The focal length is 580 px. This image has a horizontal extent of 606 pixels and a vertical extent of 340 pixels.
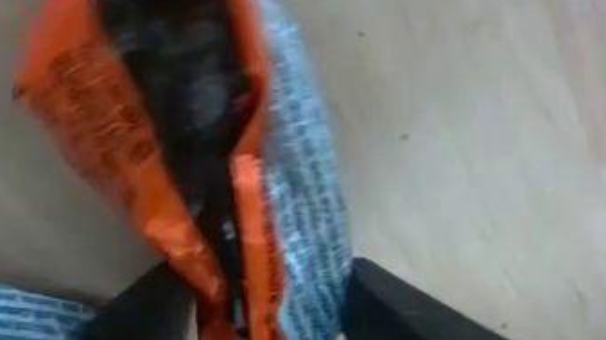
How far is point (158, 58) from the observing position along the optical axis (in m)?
0.066

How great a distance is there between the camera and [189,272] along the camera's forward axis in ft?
0.258

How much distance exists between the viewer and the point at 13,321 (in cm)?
8.7

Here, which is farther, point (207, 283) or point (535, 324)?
point (535, 324)

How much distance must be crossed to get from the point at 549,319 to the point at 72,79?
4.39 inches

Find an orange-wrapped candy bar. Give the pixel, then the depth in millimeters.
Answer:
(199,144), 71 millimeters

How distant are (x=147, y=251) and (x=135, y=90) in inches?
1.42

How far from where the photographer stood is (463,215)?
11.0cm

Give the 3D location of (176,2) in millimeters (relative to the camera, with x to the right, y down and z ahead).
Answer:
(-14, -19, 64)

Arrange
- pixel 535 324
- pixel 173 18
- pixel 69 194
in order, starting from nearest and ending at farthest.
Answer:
pixel 173 18, pixel 69 194, pixel 535 324

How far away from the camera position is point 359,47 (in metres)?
0.088

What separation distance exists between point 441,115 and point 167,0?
5.1cm

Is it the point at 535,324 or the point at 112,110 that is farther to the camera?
the point at 535,324

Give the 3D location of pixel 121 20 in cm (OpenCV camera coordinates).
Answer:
(-2.0, -1.7, 6.4)

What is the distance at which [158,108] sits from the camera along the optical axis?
68 mm

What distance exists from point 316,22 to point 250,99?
0.020 meters

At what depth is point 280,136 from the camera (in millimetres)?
75

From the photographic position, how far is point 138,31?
0.212ft
